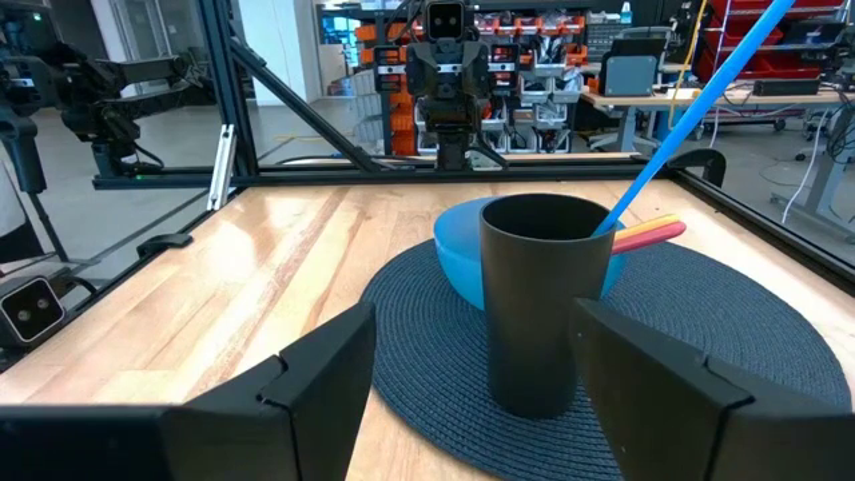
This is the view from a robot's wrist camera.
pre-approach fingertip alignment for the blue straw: Right: 5.0 inches / up: 2.4 inches.
